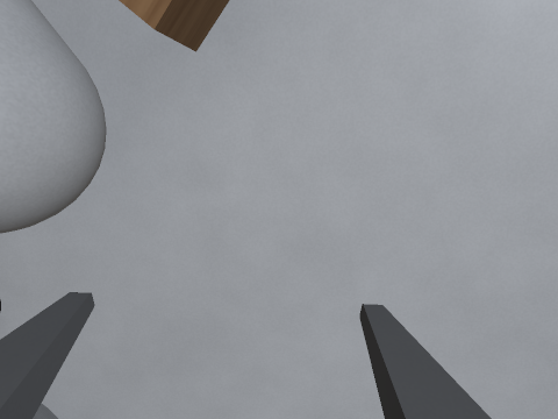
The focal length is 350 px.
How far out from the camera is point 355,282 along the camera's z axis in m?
0.12

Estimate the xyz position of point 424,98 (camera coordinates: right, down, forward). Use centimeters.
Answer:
(4.4, -3.3, 10.6)

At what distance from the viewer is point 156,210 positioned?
12.3 centimetres

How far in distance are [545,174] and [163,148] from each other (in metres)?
0.12

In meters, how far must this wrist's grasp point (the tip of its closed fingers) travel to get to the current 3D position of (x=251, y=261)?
0.02

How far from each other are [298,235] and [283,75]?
2.06 inches

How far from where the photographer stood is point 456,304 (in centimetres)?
12.3

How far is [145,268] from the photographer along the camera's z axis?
0.426ft

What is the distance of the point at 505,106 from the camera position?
0.344ft

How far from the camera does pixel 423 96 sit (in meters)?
0.11

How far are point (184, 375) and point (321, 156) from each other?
4.05 inches

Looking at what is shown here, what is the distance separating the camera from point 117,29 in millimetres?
109

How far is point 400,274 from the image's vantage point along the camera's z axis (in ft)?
0.40

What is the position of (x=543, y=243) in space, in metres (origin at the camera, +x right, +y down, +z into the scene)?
(0.085, 0.011, 0.114)

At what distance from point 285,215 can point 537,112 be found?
82 millimetres

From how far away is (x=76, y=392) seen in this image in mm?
149

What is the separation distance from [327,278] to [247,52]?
7.9cm

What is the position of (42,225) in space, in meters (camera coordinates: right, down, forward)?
(-0.088, 0.006, 0.129)

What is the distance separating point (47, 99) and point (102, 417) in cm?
13.9
